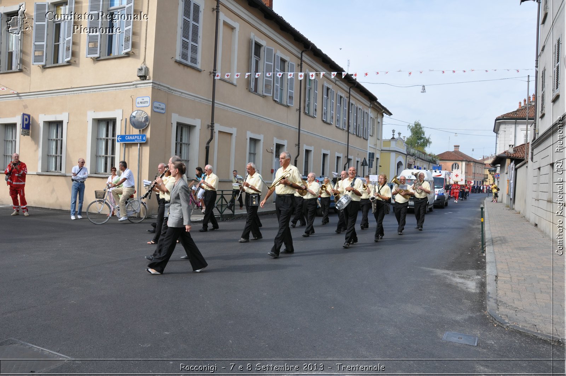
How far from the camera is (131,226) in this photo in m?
12.4

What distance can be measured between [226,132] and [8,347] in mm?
15151

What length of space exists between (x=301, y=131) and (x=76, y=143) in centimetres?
1314

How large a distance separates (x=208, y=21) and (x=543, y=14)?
40.4 feet

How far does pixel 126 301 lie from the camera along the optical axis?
534 cm

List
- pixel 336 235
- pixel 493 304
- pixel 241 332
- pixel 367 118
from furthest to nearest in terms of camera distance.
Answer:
pixel 367 118
pixel 336 235
pixel 493 304
pixel 241 332

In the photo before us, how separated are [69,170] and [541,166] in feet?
53.1

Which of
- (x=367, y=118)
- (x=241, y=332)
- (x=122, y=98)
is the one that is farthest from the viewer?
(x=367, y=118)

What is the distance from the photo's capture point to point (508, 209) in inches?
1053

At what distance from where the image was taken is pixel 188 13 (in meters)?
15.9

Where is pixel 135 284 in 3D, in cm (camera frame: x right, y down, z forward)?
(-204, 134, 617)

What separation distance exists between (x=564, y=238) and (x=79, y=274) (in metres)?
8.89

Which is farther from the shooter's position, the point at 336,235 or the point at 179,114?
the point at 179,114

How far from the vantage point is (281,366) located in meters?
3.75

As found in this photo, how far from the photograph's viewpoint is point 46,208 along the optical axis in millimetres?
16375

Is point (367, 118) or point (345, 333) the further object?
point (367, 118)

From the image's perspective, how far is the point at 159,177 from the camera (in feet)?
25.2

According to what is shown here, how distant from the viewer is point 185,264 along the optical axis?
770cm

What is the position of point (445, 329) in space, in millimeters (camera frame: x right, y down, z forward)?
(1784, 1549, 4883)

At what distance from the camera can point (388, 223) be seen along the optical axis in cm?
1692

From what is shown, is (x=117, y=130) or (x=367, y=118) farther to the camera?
(x=367, y=118)

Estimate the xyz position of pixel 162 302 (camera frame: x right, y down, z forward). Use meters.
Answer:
(-1.46, 1.38, 5.37)

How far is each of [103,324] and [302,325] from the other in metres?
2.05
